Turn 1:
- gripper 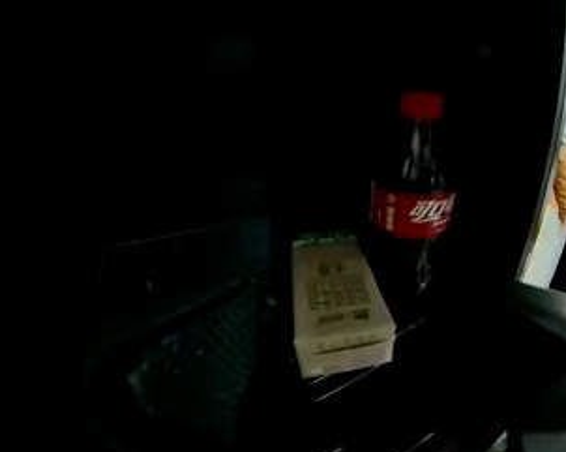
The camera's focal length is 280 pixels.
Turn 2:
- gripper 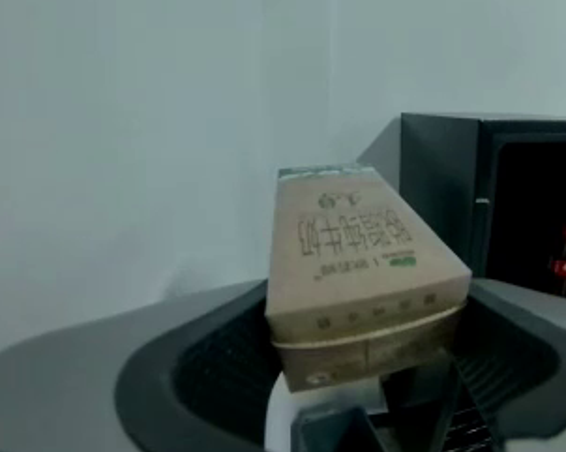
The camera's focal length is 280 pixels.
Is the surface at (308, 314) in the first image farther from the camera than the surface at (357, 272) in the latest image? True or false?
True
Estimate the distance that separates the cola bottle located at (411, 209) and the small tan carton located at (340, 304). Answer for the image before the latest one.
~7.3 cm
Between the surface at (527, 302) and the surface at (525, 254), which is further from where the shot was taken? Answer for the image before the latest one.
The surface at (525, 254)
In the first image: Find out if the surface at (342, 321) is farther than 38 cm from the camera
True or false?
False
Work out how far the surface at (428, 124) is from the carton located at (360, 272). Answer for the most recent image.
~45.2 cm
